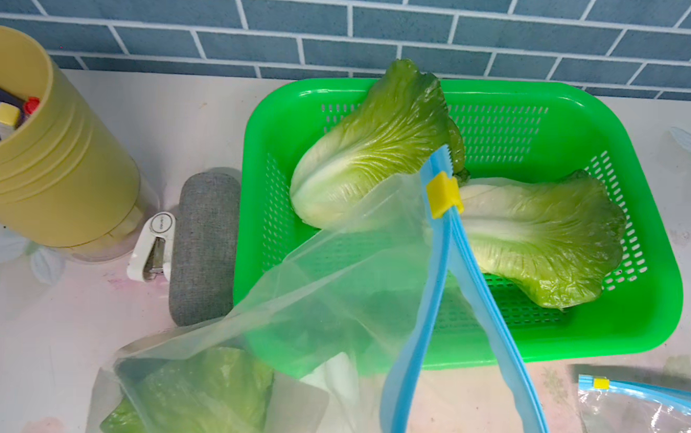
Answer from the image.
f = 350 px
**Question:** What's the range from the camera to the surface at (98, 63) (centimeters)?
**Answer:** 52.6 centimeters

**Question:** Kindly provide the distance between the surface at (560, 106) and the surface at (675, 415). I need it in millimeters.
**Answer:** 314 millimeters

